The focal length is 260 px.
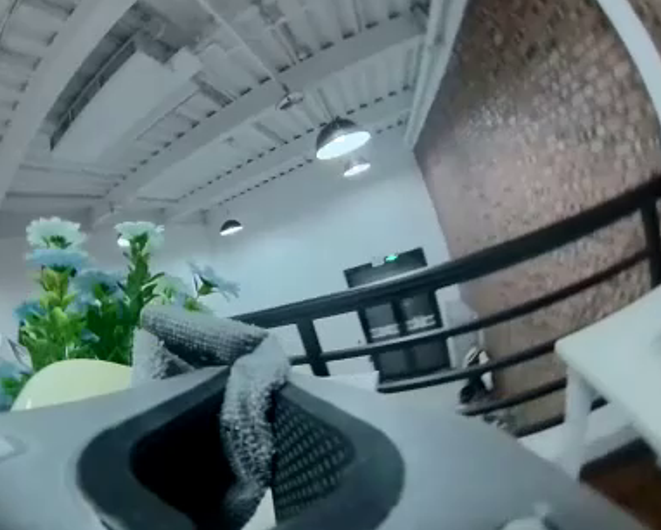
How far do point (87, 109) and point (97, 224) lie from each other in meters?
2.862

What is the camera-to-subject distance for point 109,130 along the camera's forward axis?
149.4 centimetres

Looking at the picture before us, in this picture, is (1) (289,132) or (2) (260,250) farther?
(2) (260,250)

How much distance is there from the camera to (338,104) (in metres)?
3.637

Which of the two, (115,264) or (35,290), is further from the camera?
(115,264)

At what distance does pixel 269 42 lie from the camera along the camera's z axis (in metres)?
1.826

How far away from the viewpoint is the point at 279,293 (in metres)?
6.415

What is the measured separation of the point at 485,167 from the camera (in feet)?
8.326

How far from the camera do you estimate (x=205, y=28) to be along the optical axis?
4.167 feet

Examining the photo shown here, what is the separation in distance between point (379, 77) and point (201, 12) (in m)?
2.666

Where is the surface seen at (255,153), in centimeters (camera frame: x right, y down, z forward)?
(-125.5, -197.4, 419.4)

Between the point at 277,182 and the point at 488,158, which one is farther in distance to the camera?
the point at 277,182

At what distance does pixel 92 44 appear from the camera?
75.6 cm

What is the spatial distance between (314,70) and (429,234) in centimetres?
444.1

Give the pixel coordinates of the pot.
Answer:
(78, 385)

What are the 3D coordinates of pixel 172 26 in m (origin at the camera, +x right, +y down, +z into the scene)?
(-1.020, -1.734, 1.190)

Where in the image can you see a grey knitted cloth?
(244, 399)

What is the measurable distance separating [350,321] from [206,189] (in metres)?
4.522

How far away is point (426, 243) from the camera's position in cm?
589.5
